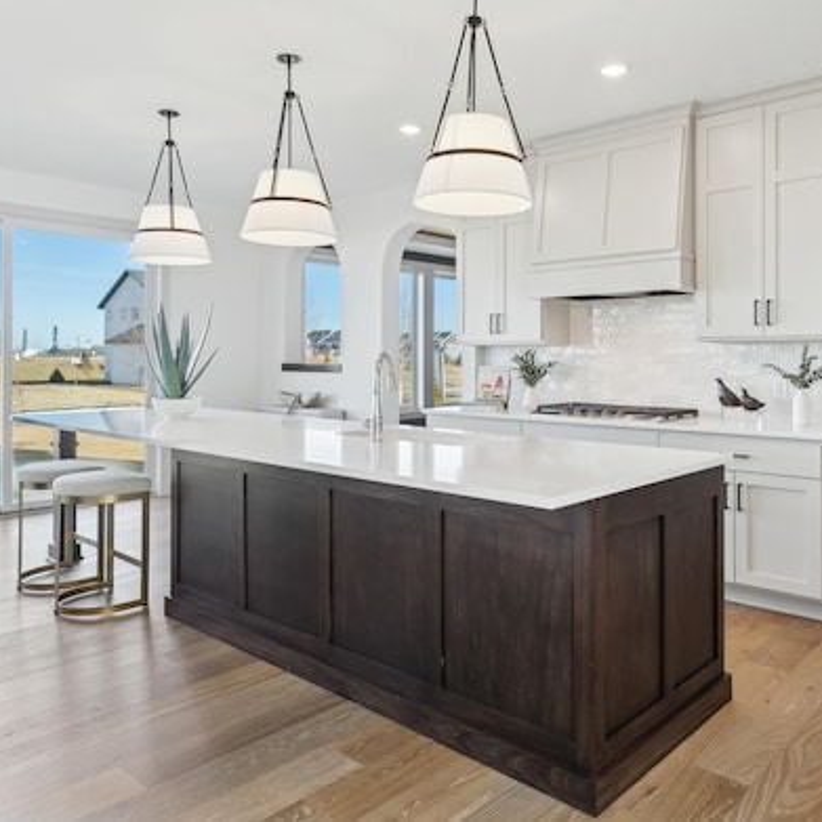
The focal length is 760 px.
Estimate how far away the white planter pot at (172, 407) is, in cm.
410.2
